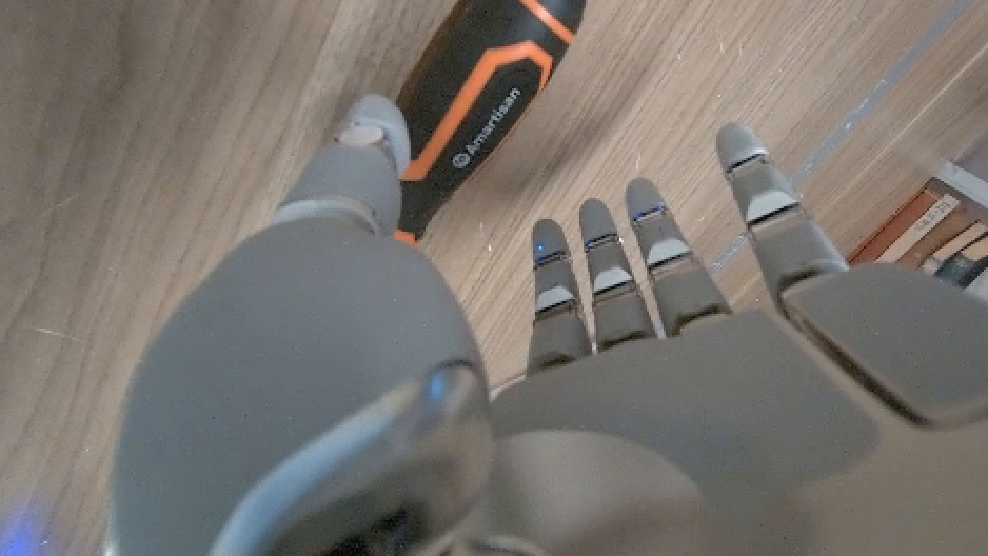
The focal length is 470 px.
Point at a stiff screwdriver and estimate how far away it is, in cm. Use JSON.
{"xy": [479, 81], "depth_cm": 14.9}
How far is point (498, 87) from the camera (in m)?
0.151
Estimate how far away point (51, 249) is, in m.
0.158
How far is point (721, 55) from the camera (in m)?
0.245
